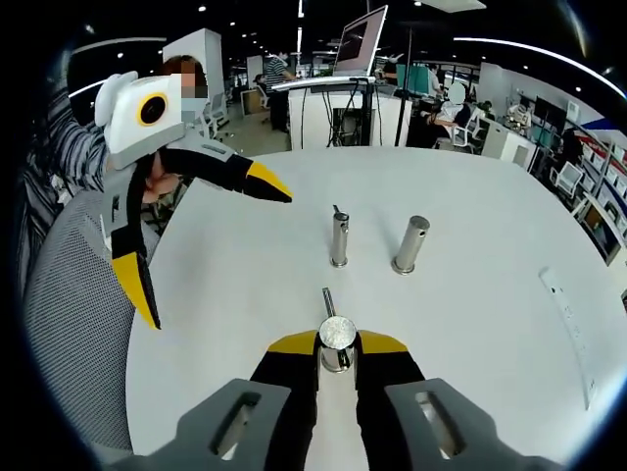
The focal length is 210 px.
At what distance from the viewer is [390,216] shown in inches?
10.94

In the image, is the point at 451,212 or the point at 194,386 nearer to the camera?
the point at 194,386

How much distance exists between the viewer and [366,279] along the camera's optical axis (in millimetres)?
206

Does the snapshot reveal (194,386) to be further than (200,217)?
No

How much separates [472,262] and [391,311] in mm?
137

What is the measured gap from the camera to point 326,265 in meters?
0.219

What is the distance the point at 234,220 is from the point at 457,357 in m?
0.313

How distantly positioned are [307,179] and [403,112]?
1551 millimetres

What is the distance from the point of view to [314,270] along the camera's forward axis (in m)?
0.215

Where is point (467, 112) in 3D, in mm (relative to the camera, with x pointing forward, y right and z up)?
(1598, 1600, 1447)

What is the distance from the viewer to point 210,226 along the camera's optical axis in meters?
0.265

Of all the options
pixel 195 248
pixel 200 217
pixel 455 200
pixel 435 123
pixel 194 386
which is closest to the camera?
pixel 194 386

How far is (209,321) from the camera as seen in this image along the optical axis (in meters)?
0.167

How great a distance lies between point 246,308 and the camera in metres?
0.181

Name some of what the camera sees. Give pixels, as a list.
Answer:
- cotter pin (328, 303)

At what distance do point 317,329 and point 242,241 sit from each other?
0.470 feet

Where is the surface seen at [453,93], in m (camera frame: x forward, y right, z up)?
(1.551, 1.415, 1.636)

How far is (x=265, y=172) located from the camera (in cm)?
17.2
